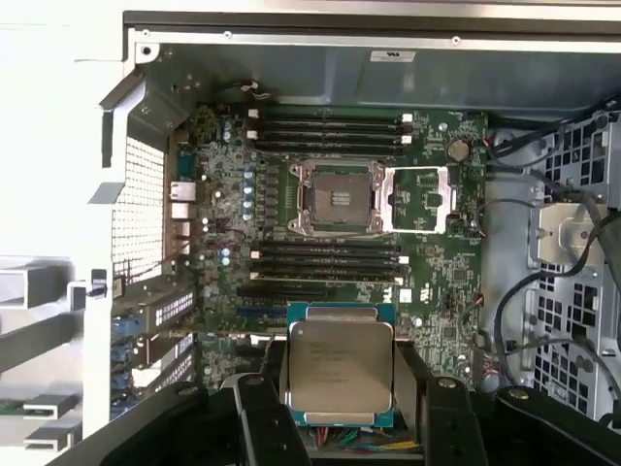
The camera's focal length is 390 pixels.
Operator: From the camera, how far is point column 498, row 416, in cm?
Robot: 11.0
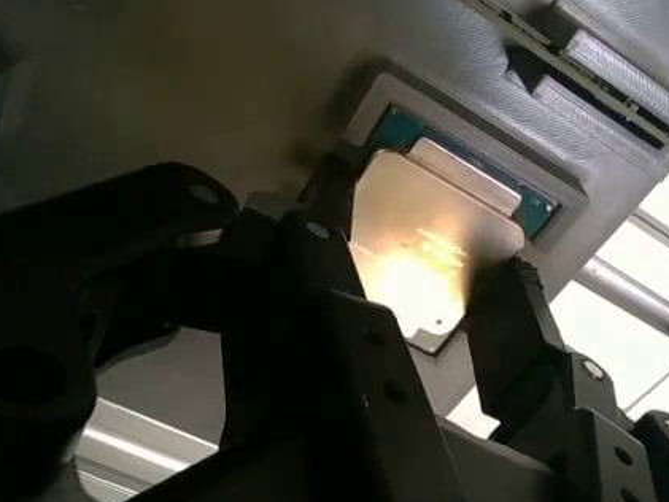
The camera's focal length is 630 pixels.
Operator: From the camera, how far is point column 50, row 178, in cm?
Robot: 16.2
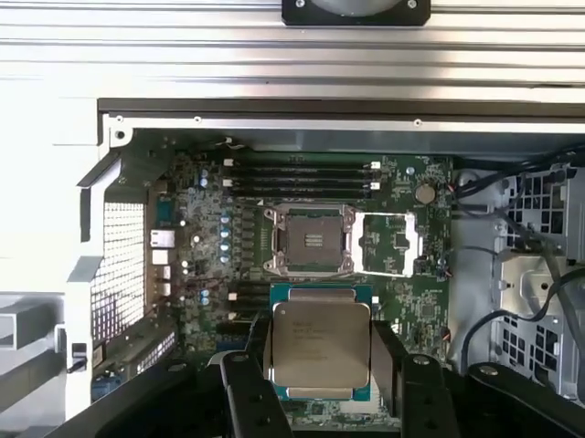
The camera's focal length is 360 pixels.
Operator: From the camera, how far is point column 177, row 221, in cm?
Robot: 37.4
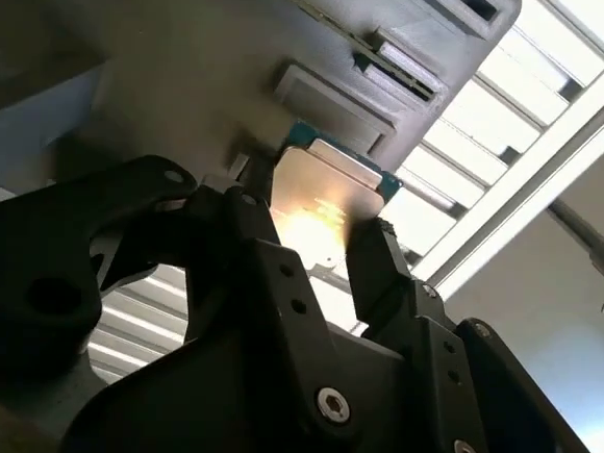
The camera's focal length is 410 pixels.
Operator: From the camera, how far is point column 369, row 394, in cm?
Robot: 7.7
